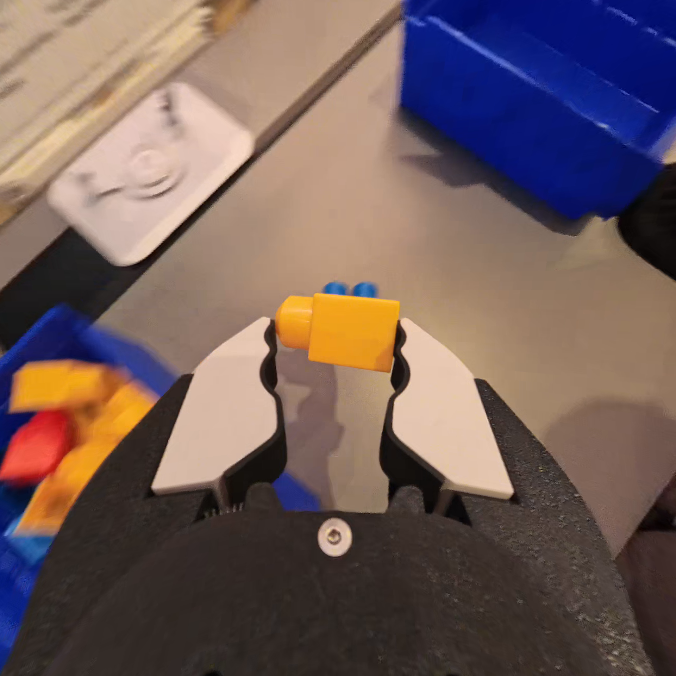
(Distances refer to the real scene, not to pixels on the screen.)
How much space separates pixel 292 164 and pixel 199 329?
23.5cm

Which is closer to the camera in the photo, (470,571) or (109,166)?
(470,571)

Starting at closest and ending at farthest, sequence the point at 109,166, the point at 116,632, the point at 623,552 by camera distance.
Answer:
the point at 116,632, the point at 623,552, the point at 109,166

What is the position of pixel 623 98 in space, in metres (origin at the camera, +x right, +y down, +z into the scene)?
(0.355, -0.298, 0.353)

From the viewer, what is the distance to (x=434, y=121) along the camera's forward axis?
0.350 m

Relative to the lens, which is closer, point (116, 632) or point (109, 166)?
point (116, 632)

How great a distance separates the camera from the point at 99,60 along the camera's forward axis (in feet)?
0.671

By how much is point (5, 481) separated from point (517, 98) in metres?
0.568

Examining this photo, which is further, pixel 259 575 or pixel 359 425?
pixel 359 425

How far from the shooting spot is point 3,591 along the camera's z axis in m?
0.230

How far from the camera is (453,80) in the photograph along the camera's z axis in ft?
0.966

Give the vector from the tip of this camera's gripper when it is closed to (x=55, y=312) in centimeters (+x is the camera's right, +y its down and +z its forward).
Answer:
(-22.5, -1.3, 8.3)

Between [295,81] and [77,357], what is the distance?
16.62 inches

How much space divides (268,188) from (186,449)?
1.183 feet

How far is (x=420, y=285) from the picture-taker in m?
0.327

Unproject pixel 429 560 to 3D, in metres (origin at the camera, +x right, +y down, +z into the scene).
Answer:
(0.015, 0.037, 0.047)

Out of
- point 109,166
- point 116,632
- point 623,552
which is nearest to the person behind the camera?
point 116,632

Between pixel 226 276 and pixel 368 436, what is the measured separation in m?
0.245

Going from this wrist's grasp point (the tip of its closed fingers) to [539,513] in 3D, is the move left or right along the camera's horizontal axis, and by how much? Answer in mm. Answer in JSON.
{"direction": "right", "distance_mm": 41}

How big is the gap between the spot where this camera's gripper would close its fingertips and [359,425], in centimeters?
19.1

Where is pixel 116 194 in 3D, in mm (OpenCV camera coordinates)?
(-277, -179, 354)

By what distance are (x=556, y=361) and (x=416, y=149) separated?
0.299m

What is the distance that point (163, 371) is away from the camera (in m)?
0.289

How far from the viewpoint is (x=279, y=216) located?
34.7 centimetres

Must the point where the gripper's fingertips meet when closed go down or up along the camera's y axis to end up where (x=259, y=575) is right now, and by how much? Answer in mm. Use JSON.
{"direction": "down", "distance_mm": 45}

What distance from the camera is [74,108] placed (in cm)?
20.9

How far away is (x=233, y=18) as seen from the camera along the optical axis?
245mm
